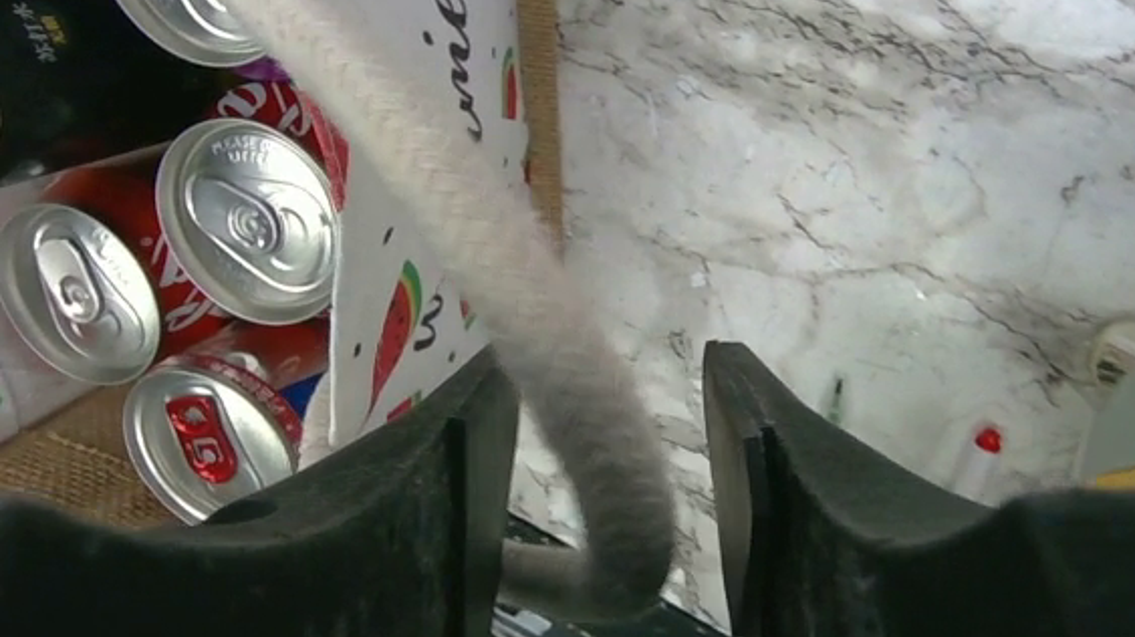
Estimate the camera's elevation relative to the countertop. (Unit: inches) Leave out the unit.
10.8

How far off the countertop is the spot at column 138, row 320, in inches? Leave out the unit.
4.6

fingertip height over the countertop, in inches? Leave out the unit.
5.8

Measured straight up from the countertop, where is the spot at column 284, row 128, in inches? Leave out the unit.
4.4

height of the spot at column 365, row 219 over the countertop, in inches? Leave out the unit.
5.6

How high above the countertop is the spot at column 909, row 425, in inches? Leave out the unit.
0.0

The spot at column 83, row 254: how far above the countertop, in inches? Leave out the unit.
4.6

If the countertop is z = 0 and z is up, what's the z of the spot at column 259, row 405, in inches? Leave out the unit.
5.2

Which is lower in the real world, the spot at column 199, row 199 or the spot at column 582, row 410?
spot at column 199, row 199

